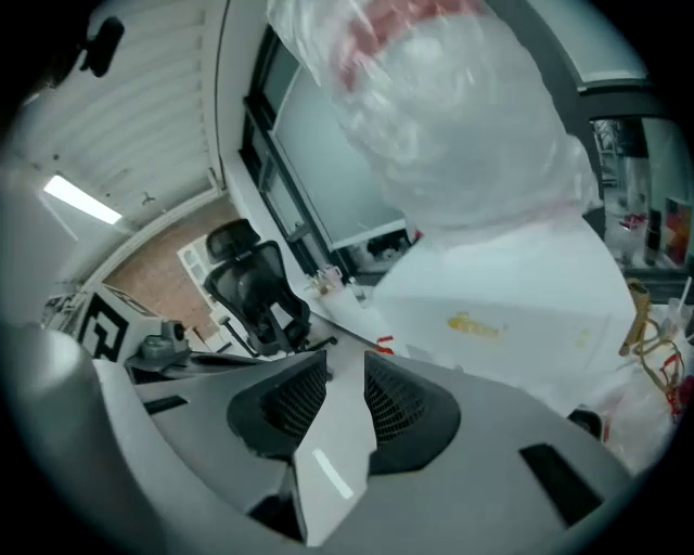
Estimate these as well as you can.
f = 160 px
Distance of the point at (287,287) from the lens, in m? 1.122 m, roughly.
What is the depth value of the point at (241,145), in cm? Its depth is about 166.9 cm.
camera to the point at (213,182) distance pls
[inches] Depth: 84.6 in.
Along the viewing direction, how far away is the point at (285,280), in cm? The camera is 111.4 cm from the point at (285,280).
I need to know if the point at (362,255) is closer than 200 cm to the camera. yes
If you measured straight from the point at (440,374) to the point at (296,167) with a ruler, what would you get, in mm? Somewhere around 1616 mm.
